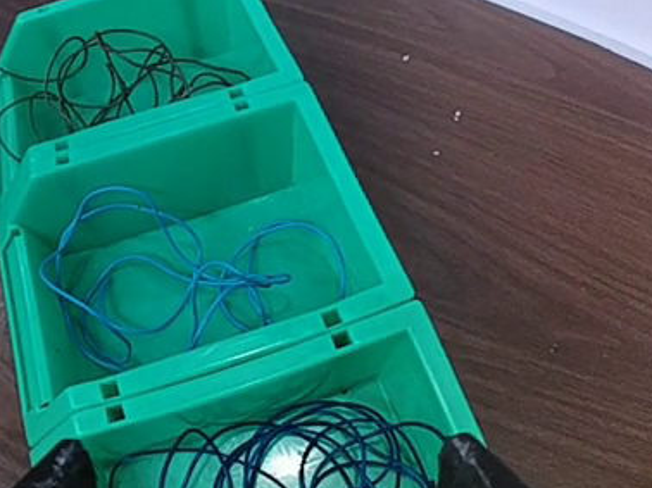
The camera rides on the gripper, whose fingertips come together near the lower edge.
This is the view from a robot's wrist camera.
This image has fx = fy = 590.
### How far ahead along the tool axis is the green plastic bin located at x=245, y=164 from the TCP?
Ignoring sideways offset, the green plastic bin located at x=245, y=164 is ahead of the fingertips along the approach axis by 21.7 cm.

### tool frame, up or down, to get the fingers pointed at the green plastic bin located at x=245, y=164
To aim directly at the green plastic bin located at x=245, y=164, the end effector must shift, in its own frame, down.

